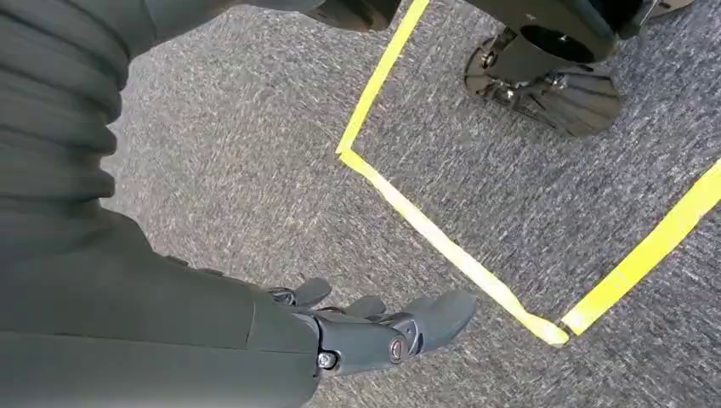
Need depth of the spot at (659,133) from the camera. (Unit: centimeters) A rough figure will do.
approximately 35 centimeters
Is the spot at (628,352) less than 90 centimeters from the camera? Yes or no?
yes
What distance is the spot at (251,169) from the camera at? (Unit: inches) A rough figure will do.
approximately 29 inches
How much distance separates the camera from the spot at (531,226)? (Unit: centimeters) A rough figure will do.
approximately 42 centimeters
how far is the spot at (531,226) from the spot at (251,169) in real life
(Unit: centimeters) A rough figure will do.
approximately 53 centimeters
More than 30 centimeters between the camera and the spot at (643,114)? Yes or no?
yes
